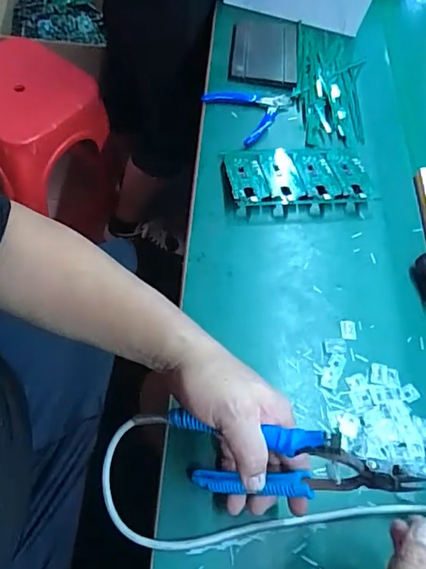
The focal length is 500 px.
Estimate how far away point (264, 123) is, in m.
0.727
